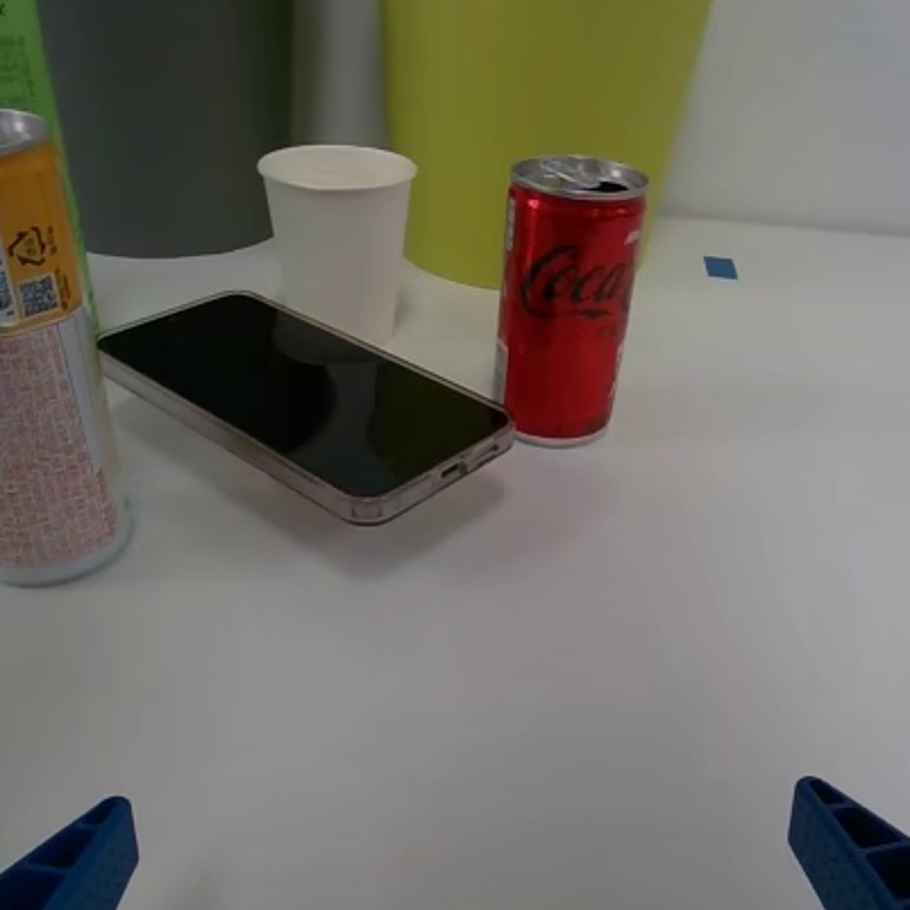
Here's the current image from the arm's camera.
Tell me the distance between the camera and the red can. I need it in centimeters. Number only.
33.3

